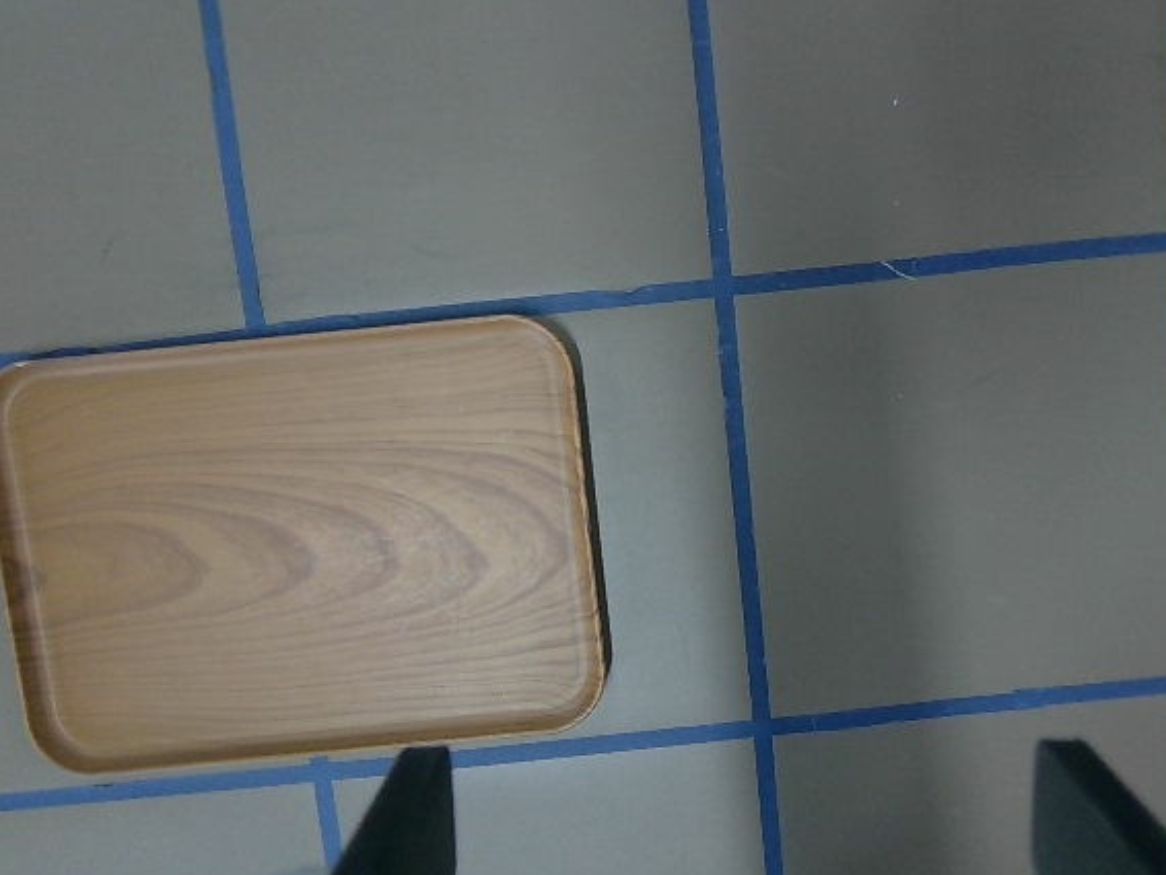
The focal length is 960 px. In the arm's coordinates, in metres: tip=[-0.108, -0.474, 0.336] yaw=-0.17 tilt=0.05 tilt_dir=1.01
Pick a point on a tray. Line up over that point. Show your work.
Tray: pixel (289, 544)
Where the gripper would land: (679, 489)
Error right in the image ≈ -0.208 m
Error up in the image ≈ -0.025 m
Image right, in the arm's axes = (cos(yaw), sin(yaw)) = (cos(-0.17), sin(-0.17)) = (0.986, -0.169)
Image up, in the arm's axes = (-sin(yaw), cos(yaw)) = (0.169, 0.986)
Move = error right · image right + error up · image up = -0.208 · (0.986, -0.169) + (-0.025) · (0.169, 0.986) = (-0.209, 0.011) m
New position = tip + move = (-0.108, -0.474) + (-0.209, 0.011) = (-0.317, -0.463) m
Length of the move = √((-0.209)² + 0.011²) = 0.209 m
Lined up to begin with (within 0.02 m)? 0.209 ≥ 0.02, so no
